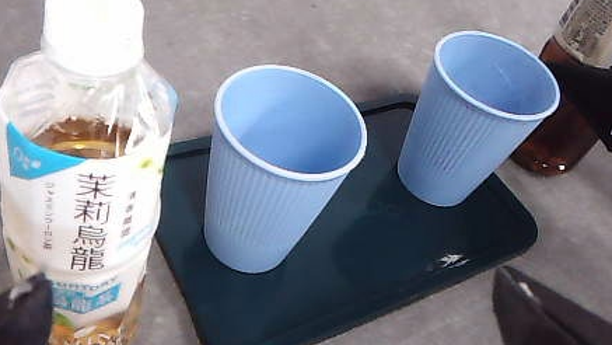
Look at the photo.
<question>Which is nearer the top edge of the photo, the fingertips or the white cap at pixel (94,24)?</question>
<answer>the white cap at pixel (94,24)</answer>
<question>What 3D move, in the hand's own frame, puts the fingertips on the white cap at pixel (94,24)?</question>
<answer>left by 57 millimetres, then up by 34 millimetres, then forward by 93 millimetres</answer>
